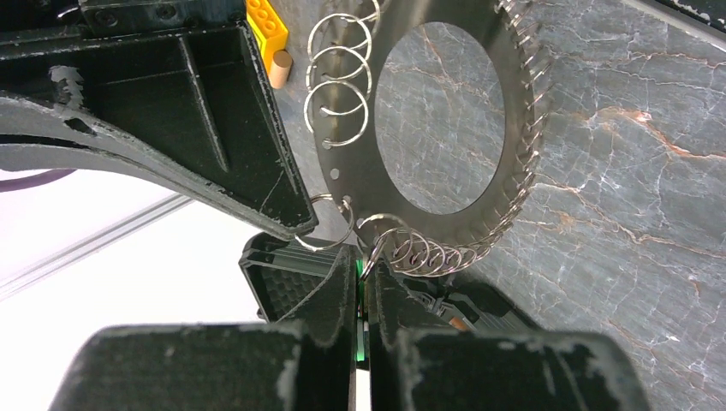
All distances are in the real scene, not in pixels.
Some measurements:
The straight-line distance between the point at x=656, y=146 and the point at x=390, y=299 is 19.7 cm.
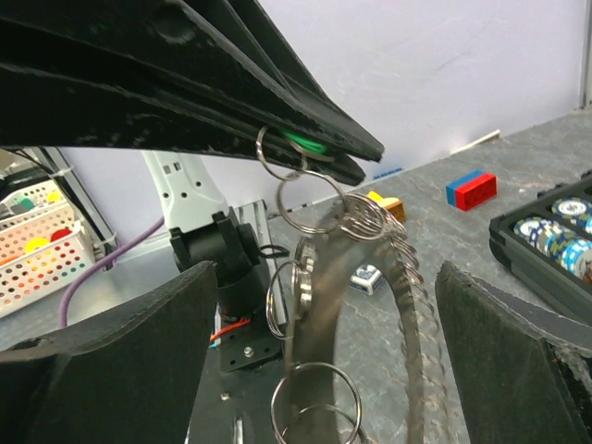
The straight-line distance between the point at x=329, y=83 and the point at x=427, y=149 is 24.9 cm.
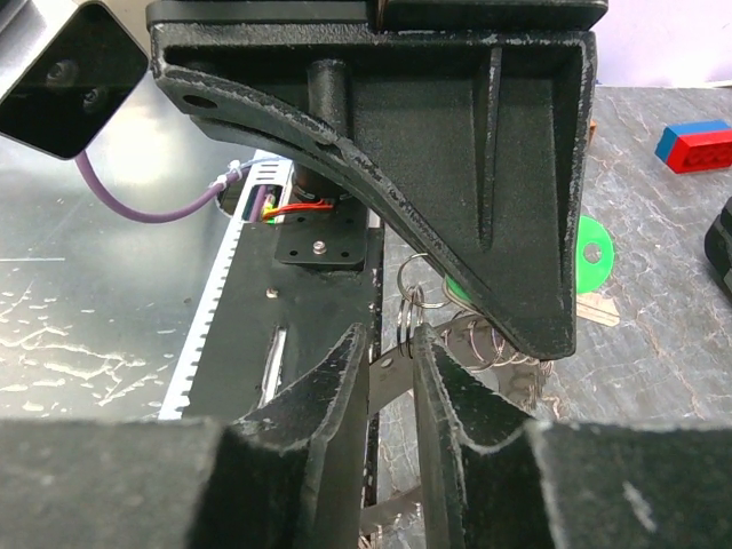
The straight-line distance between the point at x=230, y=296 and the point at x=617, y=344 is 27.8 cm.
